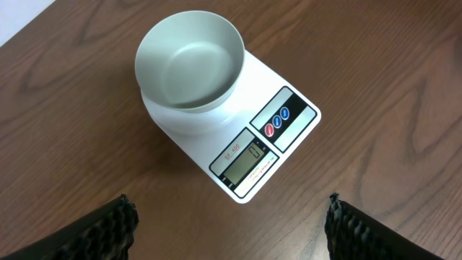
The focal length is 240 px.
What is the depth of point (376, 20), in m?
0.33
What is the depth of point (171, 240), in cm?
28.1
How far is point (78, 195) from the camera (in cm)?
30.6
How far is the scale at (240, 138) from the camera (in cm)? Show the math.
Real span ≈ 15.1 cm
Opposite edges: (187, 155), (268, 67)
Span in pixels = √((268 − 187)² + (155 − 67)²) = 120 px
Depth = focal length × real span ÷ span in pixels = 240 × 15.1 ÷ 120 = 30.2 cm
